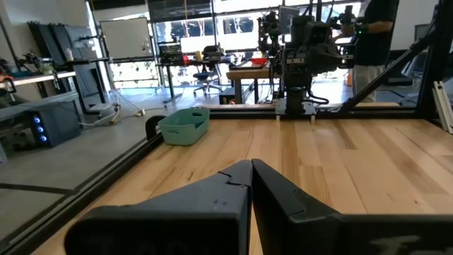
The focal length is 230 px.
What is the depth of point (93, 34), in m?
4.10
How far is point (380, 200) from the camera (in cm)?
35.2
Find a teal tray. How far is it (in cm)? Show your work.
Pixel: (182, 119)
Edge pixels: (160, 127), (208, 127)
Size in pixels = 208 - 160 = 48 px
True size ≈ 13.8 cm
Distance = focal length · true size / size in pixels = 230 · 13.8 / 48 = 66.1 cm
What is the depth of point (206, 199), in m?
0.06
